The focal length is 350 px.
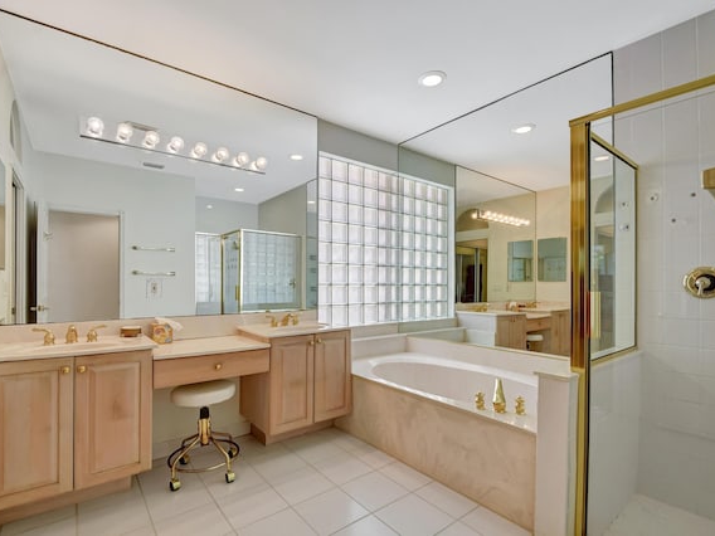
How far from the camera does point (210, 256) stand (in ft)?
8.47

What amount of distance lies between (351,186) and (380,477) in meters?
2.41

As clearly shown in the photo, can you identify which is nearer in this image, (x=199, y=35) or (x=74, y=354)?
(x=74, y=354)

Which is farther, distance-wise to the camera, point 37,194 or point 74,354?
point 37,194

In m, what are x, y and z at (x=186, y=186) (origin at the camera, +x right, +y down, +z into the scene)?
(-1.25, -0.59, 2.54)

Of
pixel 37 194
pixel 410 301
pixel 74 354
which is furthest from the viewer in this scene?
pixel 410 301

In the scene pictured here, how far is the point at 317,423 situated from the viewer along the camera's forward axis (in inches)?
112

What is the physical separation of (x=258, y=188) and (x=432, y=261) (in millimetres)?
1772

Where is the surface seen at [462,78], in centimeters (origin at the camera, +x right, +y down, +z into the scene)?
(73, -133, 251)

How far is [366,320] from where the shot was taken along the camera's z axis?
348cm

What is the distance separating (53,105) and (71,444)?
196cm

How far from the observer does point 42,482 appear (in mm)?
1626

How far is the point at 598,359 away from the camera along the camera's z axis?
1.77 m

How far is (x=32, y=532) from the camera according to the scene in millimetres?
1662

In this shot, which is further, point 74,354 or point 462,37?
point 462,37

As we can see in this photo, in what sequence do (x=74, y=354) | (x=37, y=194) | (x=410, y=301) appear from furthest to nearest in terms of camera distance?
(x=410, y=301)
(x=37, y=194)
(x=74, y=354)

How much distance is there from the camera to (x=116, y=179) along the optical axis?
2.27 metres

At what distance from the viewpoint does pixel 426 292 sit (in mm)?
3553

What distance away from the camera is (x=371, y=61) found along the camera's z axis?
230 centimetres

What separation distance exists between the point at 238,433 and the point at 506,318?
2299mm

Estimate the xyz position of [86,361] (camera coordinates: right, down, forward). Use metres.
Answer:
(-1.37, 0.47, 1.74)

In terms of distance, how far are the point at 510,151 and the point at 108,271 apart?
10.4 ft

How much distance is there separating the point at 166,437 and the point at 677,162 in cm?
351
